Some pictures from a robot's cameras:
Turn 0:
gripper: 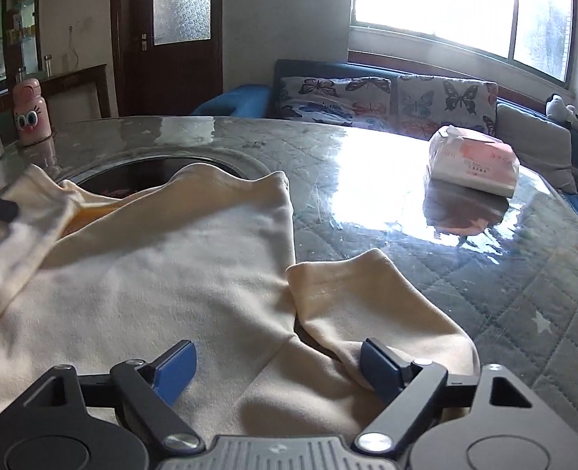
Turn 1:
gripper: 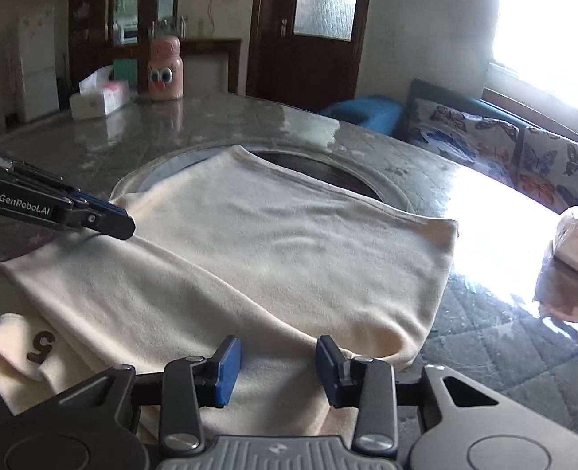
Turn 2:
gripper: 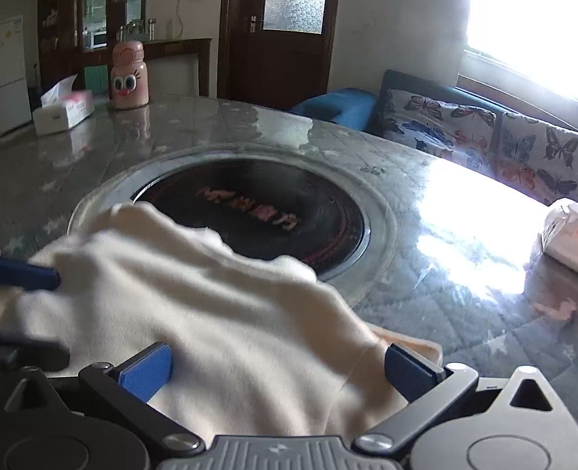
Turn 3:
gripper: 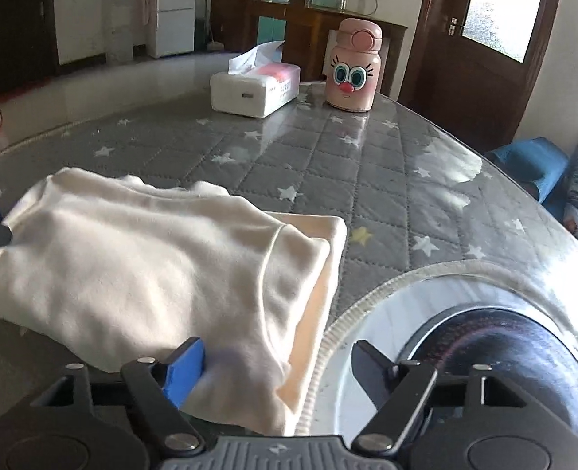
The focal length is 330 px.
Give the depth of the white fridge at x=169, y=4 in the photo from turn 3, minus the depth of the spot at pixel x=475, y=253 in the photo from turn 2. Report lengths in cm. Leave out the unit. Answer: 250.5
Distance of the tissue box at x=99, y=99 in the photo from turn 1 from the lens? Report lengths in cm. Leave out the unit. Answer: 52.2
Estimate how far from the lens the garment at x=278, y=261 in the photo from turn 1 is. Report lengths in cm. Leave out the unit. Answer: 24.1
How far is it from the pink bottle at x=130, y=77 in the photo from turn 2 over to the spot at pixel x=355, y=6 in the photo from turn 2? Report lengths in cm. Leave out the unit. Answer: 164.2
